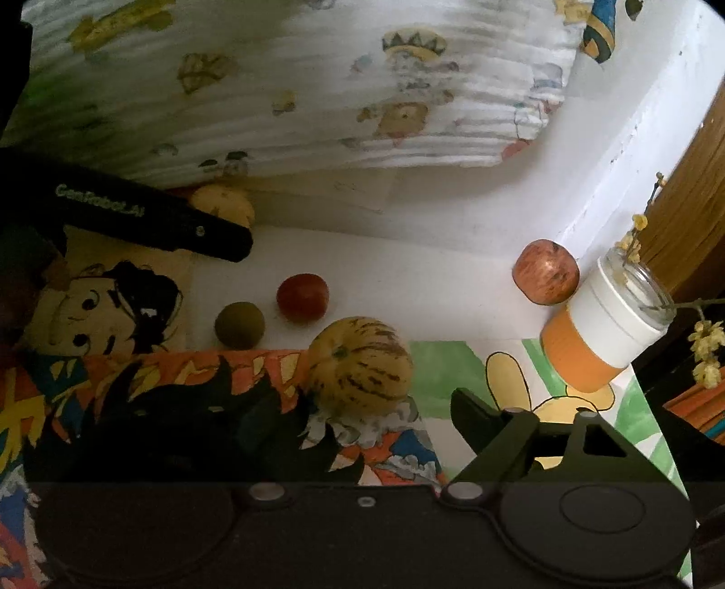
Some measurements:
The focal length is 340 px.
Tell me the distance between the camera and the point at (x=377, y=199). 271 mm.
Guess how far the striped melon located at (x=360, y=365) is from the lens. 153 mm.
What's the as-the-crow-flies distance from the cartoon mat located at (x=136, y=385) to the striped melon located at (x=360, y=365)? 119 mm.
Roughly how much farther back than the cartoon mat located at (x=136, y=385) is the red apple located at (x=546, y=271)? 135 mm.
Which is farther from the spot the photo was taken from, the point at (x=280, y=304) or the point at (x=492, y=347)? The point at (x=492, y=347).
